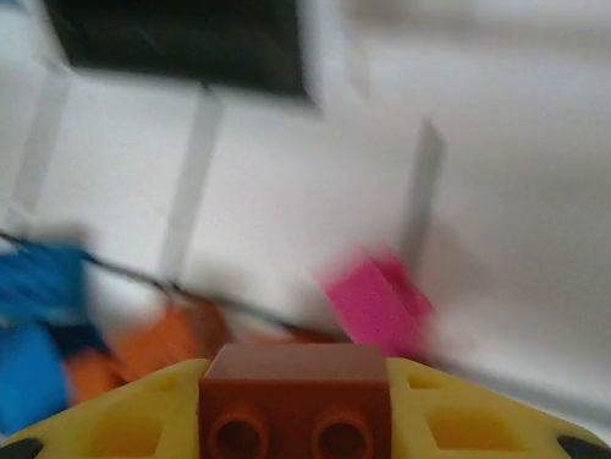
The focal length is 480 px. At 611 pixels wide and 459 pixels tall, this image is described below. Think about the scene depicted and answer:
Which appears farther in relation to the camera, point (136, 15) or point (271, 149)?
point (271, 149)

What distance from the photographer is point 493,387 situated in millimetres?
166

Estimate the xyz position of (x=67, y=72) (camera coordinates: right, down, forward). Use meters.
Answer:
(-0.127, -0.083, 0.247)

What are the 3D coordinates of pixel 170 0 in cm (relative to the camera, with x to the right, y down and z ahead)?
(-5.8, -9.9, 20.1)

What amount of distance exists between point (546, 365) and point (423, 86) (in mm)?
107

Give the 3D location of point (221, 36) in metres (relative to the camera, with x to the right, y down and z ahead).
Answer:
(-0.030, -0.068, 0.166)

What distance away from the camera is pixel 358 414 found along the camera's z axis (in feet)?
0.23

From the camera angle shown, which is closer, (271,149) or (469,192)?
(469,192)

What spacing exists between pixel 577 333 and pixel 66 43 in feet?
0.72

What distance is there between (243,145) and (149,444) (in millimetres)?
153

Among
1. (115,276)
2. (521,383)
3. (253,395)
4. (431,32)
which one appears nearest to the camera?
(253,395)

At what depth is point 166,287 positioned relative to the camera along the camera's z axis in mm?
211

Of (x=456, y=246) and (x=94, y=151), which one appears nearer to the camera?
(x=456, y=246)

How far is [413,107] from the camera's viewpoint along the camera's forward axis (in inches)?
7.29

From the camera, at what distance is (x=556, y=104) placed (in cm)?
16.9

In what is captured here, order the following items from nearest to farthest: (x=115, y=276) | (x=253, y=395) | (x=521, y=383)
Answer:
(x=253, y=395)
(x=521, y=383)
(x=115, y=276)

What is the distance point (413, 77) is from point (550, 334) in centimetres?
10.3

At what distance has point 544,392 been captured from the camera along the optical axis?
0.16 meters

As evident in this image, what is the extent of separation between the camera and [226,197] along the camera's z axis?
20.7 centimetres

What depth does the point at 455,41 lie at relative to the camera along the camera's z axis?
181 mm

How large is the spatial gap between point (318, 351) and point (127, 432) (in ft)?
0.11

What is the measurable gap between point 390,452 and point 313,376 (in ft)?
0.05

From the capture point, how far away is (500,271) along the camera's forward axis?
0.554 ft
